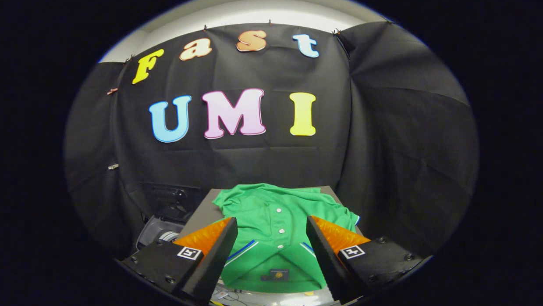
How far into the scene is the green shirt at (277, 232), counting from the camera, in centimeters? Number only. 21.2
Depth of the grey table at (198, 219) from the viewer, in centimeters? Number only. 27.3
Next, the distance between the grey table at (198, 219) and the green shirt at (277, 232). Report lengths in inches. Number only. 7.6
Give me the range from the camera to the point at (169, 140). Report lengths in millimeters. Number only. 768
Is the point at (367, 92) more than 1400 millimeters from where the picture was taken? No
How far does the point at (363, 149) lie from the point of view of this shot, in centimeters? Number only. 76.2
